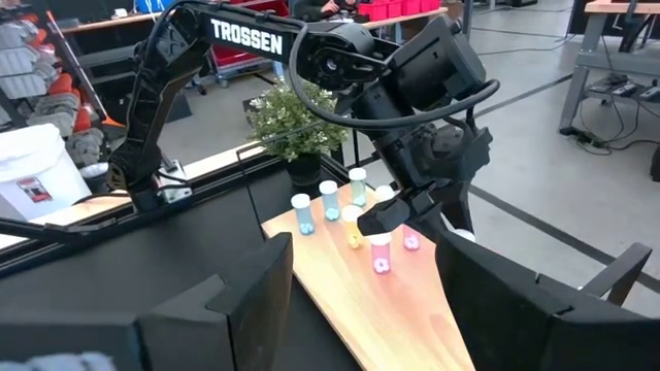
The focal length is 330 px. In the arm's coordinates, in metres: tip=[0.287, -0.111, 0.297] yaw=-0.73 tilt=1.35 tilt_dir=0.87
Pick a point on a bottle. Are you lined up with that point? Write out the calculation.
Bottle: pixel (301, 201)
Where the gripper would land if lowered vertically: below the picture
Gap right in the picture ~ -0.082 m
Gap up in the picture ~ 0.308 m
Picture right, in the arm's axes = (cos(yaw), sin(yaw)) = (cos(-0.73), sin(-0.73)) = (0.745, -0.667)
Picture up, in the arm's axes = (-sin(yaw), cos(yaw)) = (0.667, 0.745)
Move = gap right * picture right + gap up * picture up = -0.082 * (0.745, -0.667) + 0.308 * (0.667, 0.745) = (0.144, 0.284) m
New position = tip + move = (0.287, -0.111) + (0.144, 0.284) = (0.431, 0.173) m
Length of the move = sqrt(0.144**2 + 0.284**2) = 0.318 m
Lined up (within 0.02 m)? 0.318 >= 0.02, so no
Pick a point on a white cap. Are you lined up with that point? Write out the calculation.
White cap: pixel (328, 186)
Where the gripper would land if lowered vertically: below the picture
Gap right in the picture ~ -0.043 m
Gap up in the picture ~ 0.340 m
Picture right, in the arm's axes = (cos(yaw), sin(yaw)) = (cos(-0.73), sin(-0.73)) = (0.745, -0.667)
Picture up, in the arm's axes = (-sin(yaw), cos(yaw)) = (0.667, 0.745)
Move = gap right * picture right + gap up * picture up = -0.043 * (0.745, -0.667) + 0.340 * (0.667, 0.745) = (0.195, 0.282) m
New position = tip + move = (0.287, -0.111) + (0.195, 0.282) = (0.482, 0.171) m
Length of the move = sqrt(0.195**2 + 0.282**2) = 0.343 m
Lined up (within 0.02 m)? 0.343 >= 0.02, so no
